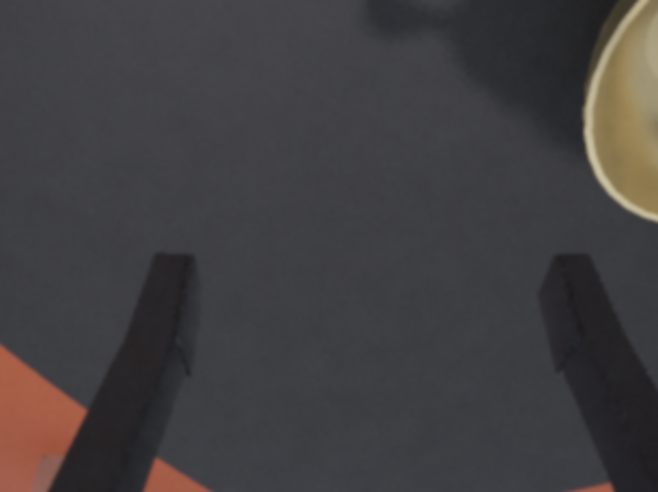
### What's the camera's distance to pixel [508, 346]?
Close to 483 mm.

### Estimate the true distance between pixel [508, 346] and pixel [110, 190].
approx 320 mm

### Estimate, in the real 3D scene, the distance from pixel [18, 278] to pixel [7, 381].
Around 1756 mm.

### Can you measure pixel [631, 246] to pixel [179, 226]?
Just about 298 mm.

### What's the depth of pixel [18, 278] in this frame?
Depth: 443 mm.

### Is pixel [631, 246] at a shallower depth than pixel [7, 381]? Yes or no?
yes

